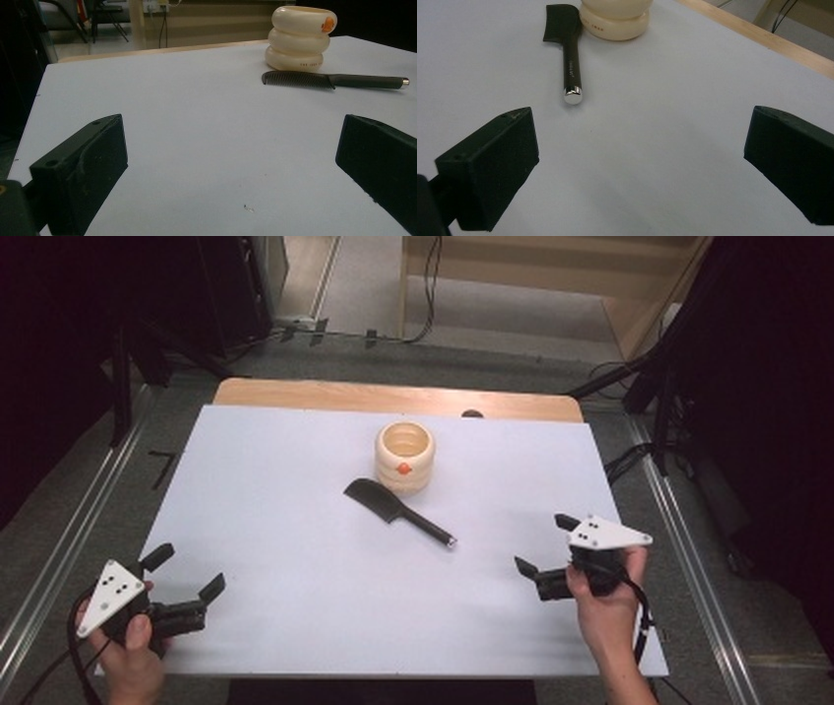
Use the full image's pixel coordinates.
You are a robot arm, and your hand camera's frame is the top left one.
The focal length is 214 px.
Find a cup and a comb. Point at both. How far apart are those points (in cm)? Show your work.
Cup: at (299, 40), depth ≈ 33.8 cm
Comb: at (316, 80), depth ≈ 33.6 cm
Offset across the image ≈ 6.8 cm
Depth offset = 33.8 - 33.6 = 0.2 cm
Straight-line distance = sqrt(offset across the image^2 + depth offset^2) = sqrt(6.8^2 + 0.2^2) = 6.8 cm
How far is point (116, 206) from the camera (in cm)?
14.8
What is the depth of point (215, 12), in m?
1.599
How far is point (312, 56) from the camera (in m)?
0.355
